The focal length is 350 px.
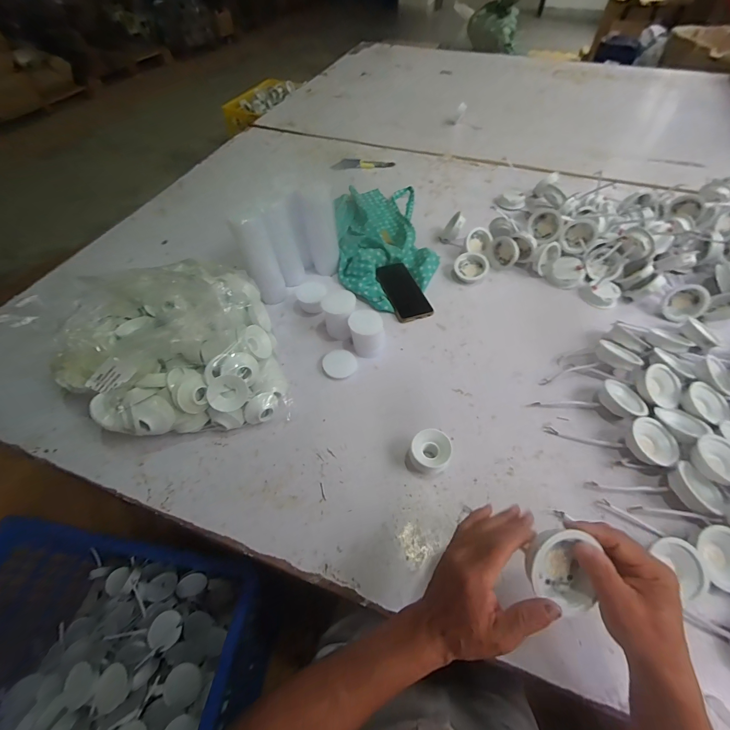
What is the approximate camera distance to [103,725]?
63.9 centimetres

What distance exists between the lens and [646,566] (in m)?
0.295

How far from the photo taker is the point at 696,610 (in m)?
0.408

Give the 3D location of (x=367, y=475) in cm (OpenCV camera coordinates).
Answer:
(0.3, 16.3, 51.0)

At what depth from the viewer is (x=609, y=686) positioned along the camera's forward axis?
0.370 meters

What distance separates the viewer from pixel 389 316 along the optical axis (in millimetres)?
700

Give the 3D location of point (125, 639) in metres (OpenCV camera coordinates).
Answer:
(-0.559, 0.642, 0.806)

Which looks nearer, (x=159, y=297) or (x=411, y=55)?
(x=159, y=297)

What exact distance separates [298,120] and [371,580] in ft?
4.809

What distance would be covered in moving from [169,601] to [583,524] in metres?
0.969

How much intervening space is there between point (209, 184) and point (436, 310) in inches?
31.33

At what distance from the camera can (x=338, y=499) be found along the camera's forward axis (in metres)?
0.494

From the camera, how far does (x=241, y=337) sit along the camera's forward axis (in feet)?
1.774

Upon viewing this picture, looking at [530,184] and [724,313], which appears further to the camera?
[530,184]

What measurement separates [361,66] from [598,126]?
3.547 feet

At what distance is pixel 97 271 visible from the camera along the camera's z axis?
62.0cm

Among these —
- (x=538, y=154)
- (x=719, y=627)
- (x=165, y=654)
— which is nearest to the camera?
(x=719, y=627)

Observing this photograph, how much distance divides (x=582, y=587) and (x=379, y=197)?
945 millimetres

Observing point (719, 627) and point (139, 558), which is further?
point (139, 558)

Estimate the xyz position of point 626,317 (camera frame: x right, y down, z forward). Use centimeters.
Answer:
(52.0, -9.5, 68.6)

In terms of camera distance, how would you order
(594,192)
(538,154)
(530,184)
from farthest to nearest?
1. (538,154)
2. (530,184)
3. (594,192)

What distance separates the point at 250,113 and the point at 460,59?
4.289 ft

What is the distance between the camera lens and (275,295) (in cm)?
72.5
